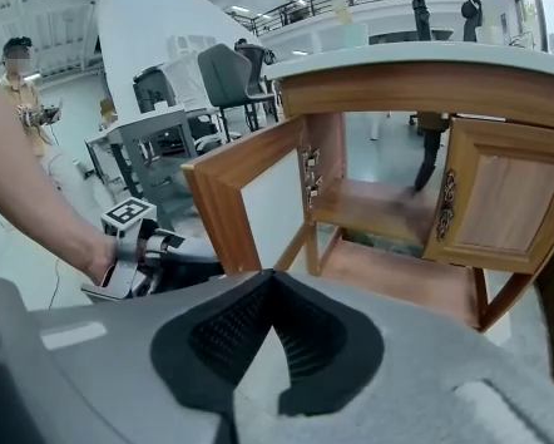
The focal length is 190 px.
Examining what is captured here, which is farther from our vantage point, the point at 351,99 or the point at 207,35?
the point at 207,35

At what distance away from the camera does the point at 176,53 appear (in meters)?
1.978

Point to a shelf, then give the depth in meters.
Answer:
(374, 211), 0.430 meters

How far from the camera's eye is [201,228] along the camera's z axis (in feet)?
3.785

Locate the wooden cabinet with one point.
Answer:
(400, 178)

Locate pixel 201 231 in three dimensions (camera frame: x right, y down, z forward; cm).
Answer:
(-46.3, 6.8, 113.2)

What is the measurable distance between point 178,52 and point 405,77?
3.478 metres

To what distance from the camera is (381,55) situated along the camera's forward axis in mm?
166

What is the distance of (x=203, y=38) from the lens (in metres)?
2.278

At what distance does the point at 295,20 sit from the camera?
3.892 m

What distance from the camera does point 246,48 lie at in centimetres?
125.7

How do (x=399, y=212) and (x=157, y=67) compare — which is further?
(x=157, y=67)

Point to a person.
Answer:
[29, 102]

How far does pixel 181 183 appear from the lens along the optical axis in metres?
1.369

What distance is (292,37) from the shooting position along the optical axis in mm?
4113

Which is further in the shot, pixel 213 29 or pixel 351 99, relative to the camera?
pixel 213 29

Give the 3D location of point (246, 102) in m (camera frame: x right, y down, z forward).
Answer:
(-0.206, -0.782, 1.076)

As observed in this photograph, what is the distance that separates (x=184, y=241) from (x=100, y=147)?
1.708m

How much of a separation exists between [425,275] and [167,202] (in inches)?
53.21

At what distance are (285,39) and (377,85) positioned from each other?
6861 millimetres

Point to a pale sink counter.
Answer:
[436, 53]
